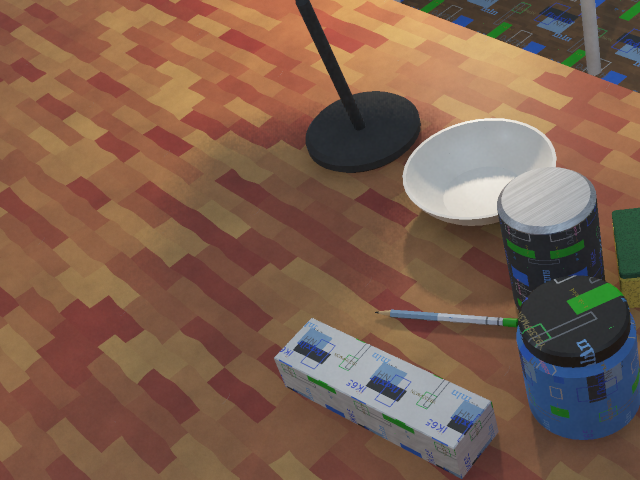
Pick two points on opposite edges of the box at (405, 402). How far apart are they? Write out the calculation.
Actual span: about 17.9 cm
Endpoints: (289, 342), (486, 445)
Apparent span = sqrt((486 - 289)^2 + (445 - 342)^2) = 222 px
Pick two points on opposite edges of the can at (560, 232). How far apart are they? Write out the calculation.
Actual span: about 7.2 cm
Endpoints: (503, 243), (599, 225)
Apparent span = sqrt((599 - 503)^2 + (243 - 225)^2) = 98 px
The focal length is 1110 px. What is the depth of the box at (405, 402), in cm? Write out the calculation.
Distance = focal length * actual span / apparent span = 1110 * 17.9 / 222 = 89.5 cm
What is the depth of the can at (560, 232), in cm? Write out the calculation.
Distance = focal length * actual span / apparent span = 1110 * 7.2 / 98 = 81.6 cm
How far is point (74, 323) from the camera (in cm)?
102.8
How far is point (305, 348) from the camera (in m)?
0.882
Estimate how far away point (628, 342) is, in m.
0.757
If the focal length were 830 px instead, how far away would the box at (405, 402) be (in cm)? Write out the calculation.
Distance = focal length * actual span / apparent span = 830 * 17.9 / 222 = 66.9 cm
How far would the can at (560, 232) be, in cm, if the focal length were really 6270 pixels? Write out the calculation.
Distance = focal length * actual span / apparent span = 6270 * 7.2 / 98 = 460.7 cm
